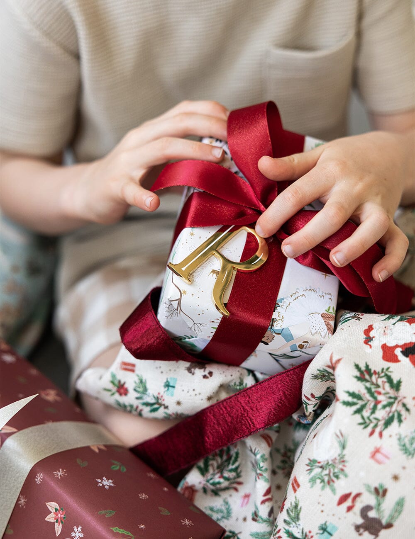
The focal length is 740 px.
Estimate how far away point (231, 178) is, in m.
0.49
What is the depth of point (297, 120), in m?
0.69
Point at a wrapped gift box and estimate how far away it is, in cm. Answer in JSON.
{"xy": [288, 314], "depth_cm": 47.3}
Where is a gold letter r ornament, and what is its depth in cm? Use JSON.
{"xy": [224, 262], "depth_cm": 47.4}
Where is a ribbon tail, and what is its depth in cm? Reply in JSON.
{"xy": [225, 422], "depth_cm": 49.8}
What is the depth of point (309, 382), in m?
0.46
